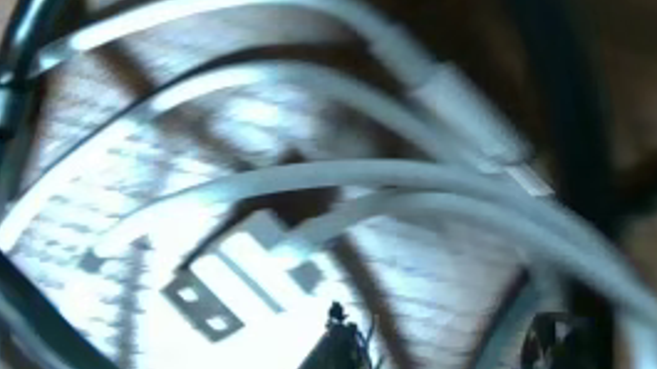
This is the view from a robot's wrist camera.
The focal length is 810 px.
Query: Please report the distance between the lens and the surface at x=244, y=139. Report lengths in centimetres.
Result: 11.9 cm
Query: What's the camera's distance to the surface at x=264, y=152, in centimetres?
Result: 11.9 cm
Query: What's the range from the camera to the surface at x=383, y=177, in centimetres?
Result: 11.3 cm
